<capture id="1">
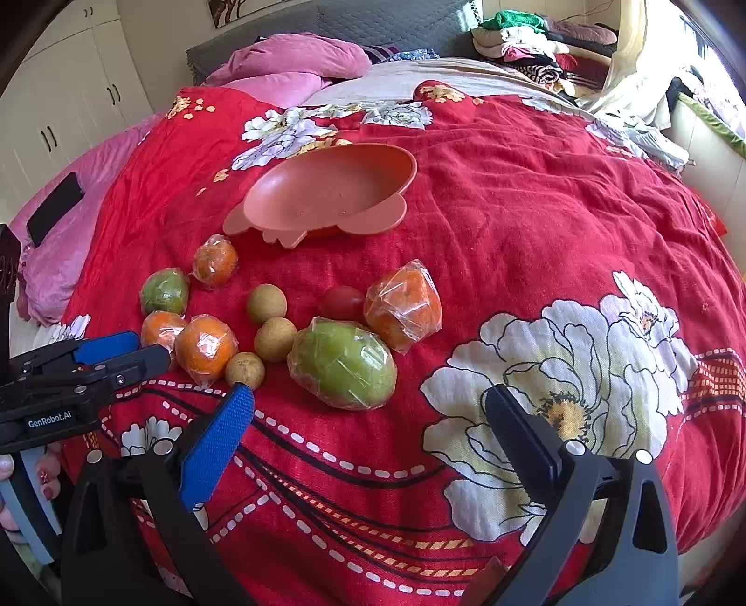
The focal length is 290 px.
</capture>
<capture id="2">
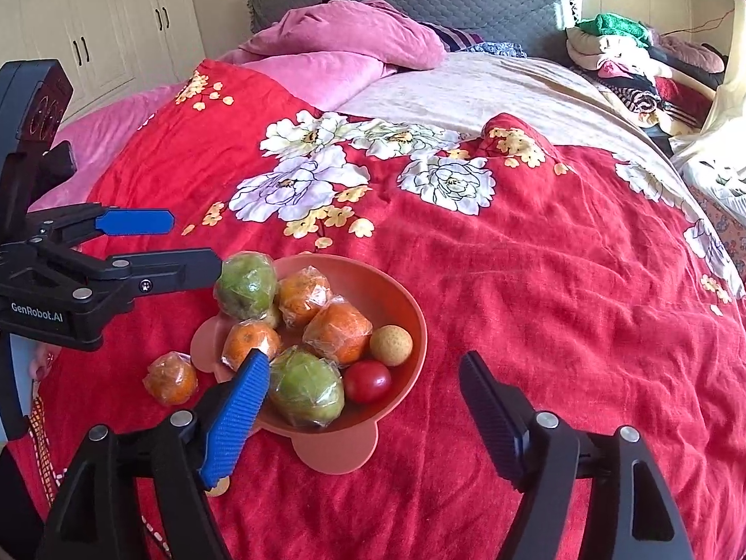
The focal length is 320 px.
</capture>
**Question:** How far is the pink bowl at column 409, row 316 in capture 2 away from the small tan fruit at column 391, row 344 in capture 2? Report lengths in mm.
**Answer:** 27

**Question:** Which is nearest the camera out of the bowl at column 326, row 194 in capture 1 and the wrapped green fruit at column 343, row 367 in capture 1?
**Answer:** wrapped green fruit

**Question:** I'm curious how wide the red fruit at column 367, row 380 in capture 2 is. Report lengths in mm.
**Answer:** 28

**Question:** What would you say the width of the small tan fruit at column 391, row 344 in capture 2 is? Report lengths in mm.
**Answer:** 26

